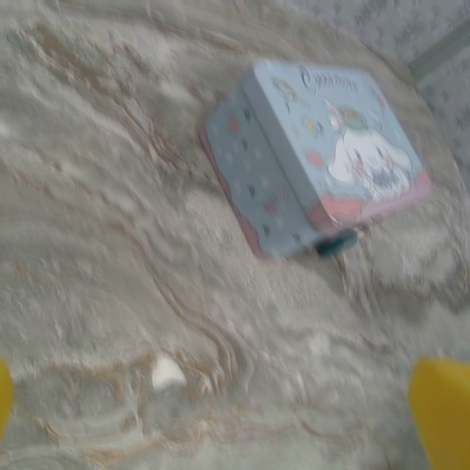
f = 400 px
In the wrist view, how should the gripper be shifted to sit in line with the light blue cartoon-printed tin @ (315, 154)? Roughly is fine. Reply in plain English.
Move 3 inches to the right and 0 inches up to align with the light blue cartoon-printed tin @ (315, 154).
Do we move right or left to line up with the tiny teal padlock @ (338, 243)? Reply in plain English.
Pretty sure it's right.
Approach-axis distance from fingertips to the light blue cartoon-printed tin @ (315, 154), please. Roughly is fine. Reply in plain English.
Approx. 8 inches.
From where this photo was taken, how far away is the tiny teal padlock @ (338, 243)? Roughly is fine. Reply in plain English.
Somewhere near 13 inches.
